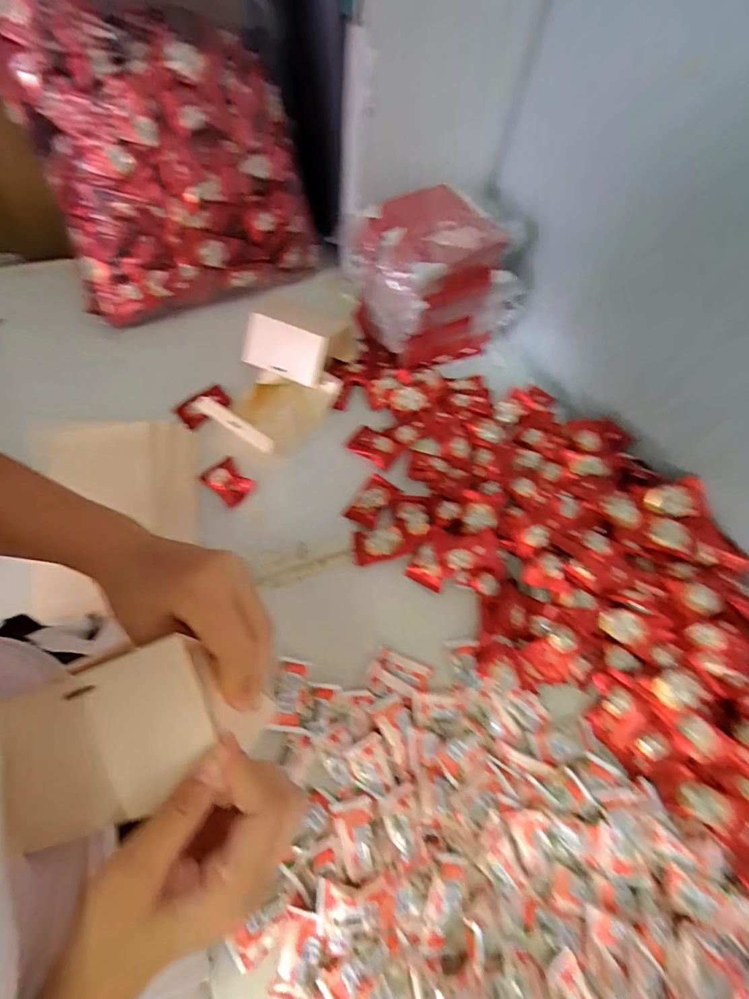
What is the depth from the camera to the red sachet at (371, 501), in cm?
64.7
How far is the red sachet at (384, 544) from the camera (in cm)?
60.6
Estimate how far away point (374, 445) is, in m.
0.686
